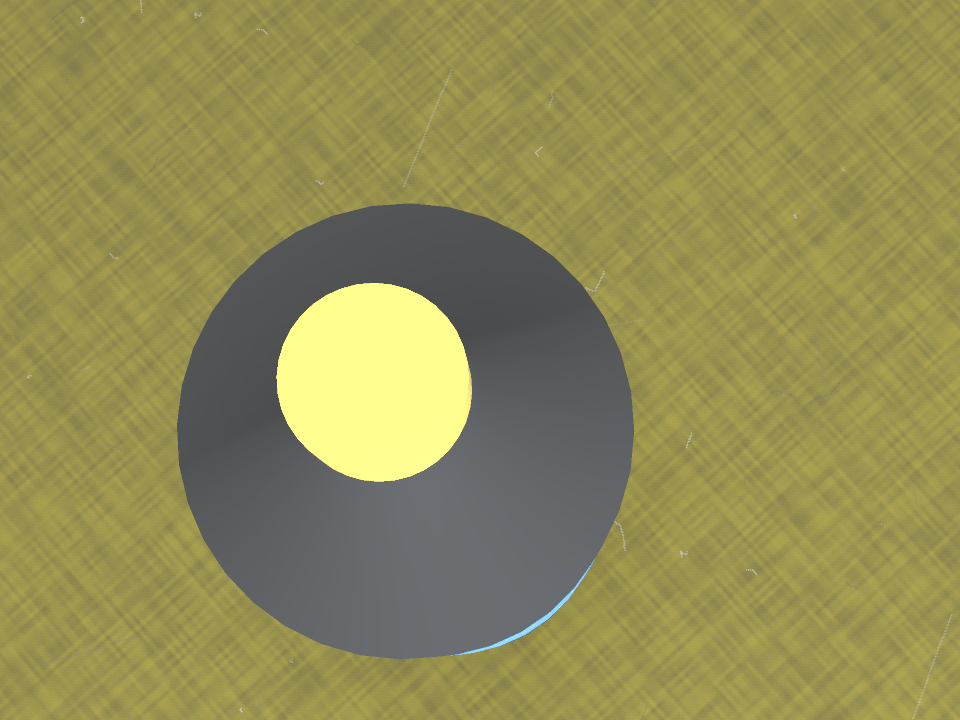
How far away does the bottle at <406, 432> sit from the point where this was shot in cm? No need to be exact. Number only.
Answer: 33
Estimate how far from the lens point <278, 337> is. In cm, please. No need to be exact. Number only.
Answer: 37
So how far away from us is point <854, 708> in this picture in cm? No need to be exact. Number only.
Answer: 63
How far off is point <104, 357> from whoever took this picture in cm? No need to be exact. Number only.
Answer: 65
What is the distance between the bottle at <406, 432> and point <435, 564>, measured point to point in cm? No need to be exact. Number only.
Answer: 5
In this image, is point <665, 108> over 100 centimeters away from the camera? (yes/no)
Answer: No
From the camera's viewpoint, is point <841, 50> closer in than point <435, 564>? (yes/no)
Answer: No
